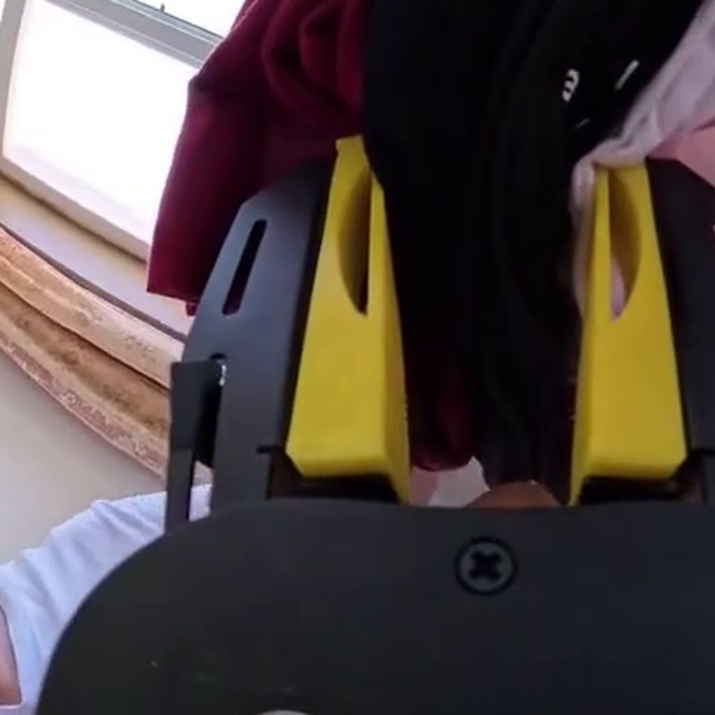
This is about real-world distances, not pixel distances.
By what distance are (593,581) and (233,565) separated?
0.041 metres

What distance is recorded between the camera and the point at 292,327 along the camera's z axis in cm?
8.3

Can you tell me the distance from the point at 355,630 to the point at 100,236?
1838mm

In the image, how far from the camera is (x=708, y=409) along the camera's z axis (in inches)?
2.37

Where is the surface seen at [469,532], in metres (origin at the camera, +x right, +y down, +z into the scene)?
(0.012, 0.020, 0.055)

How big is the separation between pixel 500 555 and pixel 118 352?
155.8cm

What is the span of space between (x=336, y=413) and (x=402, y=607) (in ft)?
0.099

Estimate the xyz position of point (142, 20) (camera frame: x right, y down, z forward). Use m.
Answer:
(-0.734, -0.939, 1.225)

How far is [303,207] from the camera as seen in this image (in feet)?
0.315

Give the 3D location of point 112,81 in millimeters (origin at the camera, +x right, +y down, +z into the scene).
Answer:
(-858, -804, 1369)

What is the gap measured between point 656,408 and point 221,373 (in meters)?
0.069

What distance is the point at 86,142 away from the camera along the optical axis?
150.5 cm

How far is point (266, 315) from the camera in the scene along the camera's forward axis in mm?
86

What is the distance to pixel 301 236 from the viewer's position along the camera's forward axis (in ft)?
0.303

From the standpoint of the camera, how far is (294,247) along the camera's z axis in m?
0.092

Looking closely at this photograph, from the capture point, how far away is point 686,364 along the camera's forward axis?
6.4cm

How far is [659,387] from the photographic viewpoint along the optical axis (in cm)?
6.4

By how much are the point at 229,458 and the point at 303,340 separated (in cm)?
2.2
